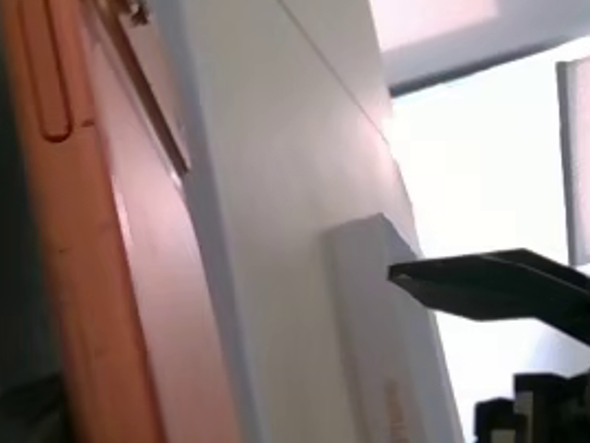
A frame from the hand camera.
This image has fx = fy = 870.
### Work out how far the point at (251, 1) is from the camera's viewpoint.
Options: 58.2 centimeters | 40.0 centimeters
40.0 centimeters

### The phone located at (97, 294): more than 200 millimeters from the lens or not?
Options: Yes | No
No

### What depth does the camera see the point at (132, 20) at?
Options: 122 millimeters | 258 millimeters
122 millimeters

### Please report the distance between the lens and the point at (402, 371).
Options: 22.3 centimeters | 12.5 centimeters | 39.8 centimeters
39.8 centimeters

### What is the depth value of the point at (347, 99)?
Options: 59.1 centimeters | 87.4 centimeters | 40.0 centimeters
59.1 centimeters

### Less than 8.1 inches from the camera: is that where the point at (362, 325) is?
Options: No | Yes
No

